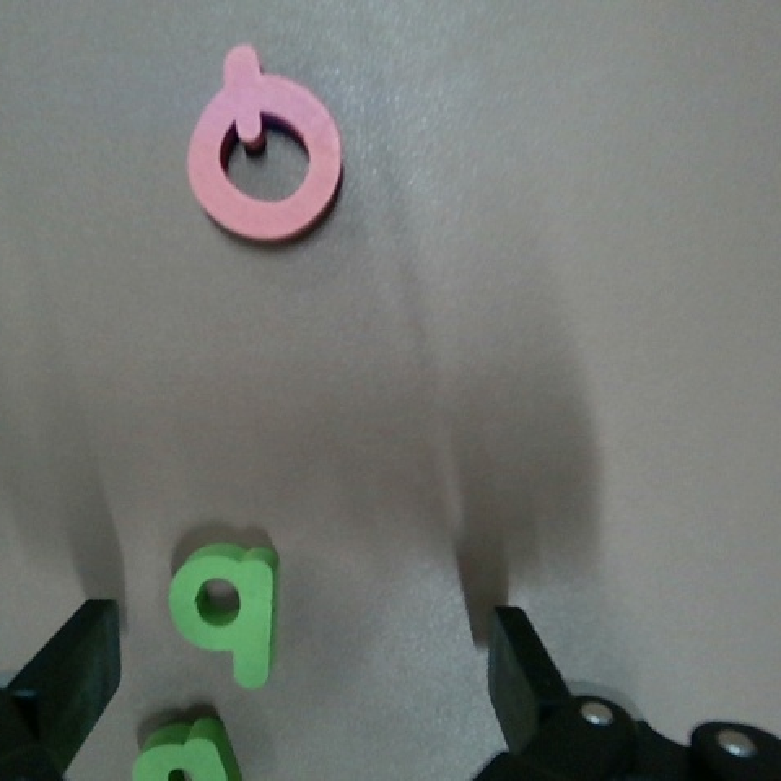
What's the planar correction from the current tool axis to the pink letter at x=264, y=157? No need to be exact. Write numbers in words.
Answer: Left: one centimetre, up: twelve centimetres
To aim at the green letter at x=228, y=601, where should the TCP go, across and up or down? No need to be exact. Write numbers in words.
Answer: Left: two centimetres, up: one centimetre
